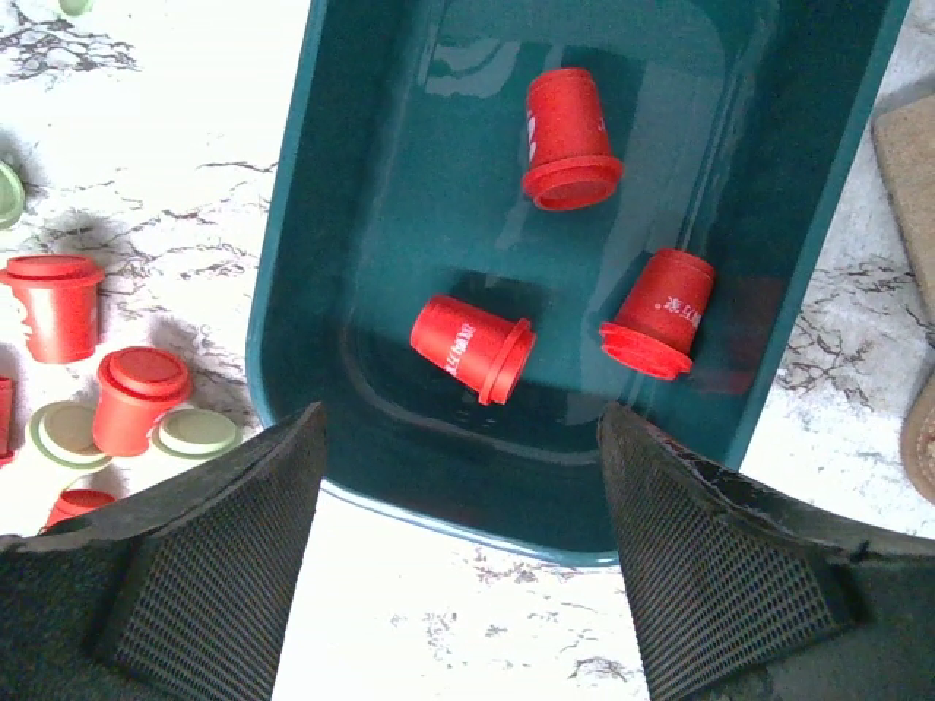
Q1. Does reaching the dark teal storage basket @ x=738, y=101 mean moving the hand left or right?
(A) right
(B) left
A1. (A) right

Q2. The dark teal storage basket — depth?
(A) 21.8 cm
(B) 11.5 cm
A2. (A) 21.8 cm

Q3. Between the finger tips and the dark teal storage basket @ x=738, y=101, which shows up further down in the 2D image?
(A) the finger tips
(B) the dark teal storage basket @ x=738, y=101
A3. (A) the finger tips

